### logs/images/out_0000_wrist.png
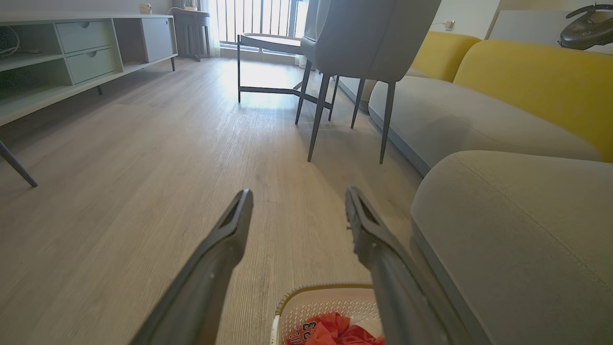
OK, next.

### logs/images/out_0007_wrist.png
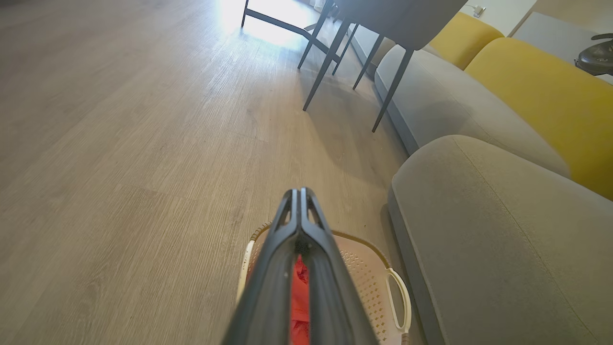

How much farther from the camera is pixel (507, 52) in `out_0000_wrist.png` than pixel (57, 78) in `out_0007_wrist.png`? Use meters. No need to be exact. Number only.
0.7
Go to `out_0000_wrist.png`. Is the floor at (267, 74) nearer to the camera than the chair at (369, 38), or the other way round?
chair
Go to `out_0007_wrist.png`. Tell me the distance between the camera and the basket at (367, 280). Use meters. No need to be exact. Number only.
0.5
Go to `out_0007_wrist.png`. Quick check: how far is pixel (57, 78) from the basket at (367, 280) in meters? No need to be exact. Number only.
1.1
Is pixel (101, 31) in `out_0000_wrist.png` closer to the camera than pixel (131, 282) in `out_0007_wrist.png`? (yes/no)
no
